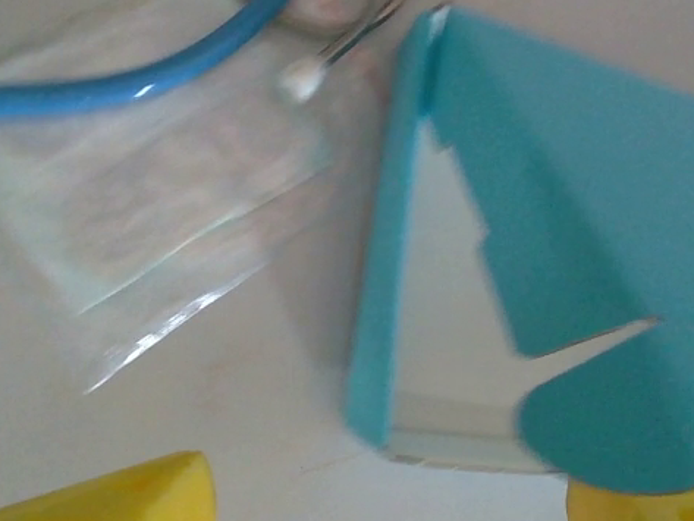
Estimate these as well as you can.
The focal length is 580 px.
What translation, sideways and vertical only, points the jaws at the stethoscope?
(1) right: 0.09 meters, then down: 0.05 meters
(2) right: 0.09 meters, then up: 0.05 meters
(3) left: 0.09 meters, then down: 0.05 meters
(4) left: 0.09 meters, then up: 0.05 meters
(4) left: 0.09 meters, then up: 0.05 meters

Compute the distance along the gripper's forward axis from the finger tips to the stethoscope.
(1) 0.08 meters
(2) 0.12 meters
(1) 0.08 meters

